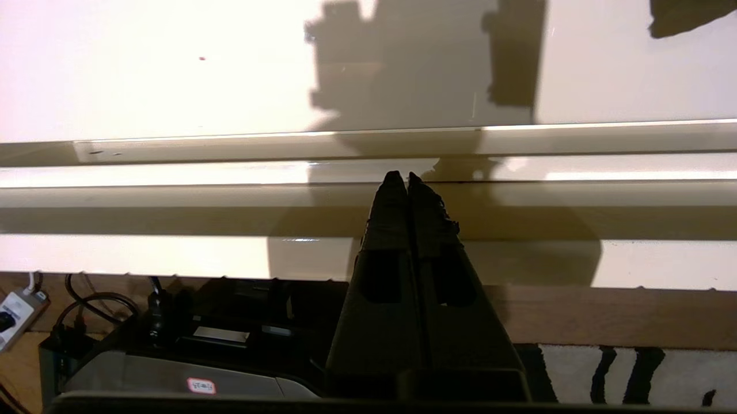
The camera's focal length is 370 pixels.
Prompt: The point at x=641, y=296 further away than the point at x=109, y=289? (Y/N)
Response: N

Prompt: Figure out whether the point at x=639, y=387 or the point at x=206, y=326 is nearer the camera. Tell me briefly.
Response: The point at x=206, y=326 is closer.

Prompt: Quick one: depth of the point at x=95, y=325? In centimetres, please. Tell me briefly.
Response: That's 74.4 centimetres.

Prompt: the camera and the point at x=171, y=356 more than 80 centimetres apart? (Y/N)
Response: N

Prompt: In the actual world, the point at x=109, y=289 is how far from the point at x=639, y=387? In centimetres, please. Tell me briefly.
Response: They're about 98.2 centimetres apart.

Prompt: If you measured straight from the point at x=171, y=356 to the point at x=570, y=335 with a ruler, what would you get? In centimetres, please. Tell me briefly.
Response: Looks like 59.4 centimetres.

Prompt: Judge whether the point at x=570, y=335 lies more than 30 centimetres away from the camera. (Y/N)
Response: Y

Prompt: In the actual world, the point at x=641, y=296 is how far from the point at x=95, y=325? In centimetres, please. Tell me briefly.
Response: Roughly 100.0 centimetres in a straight line.

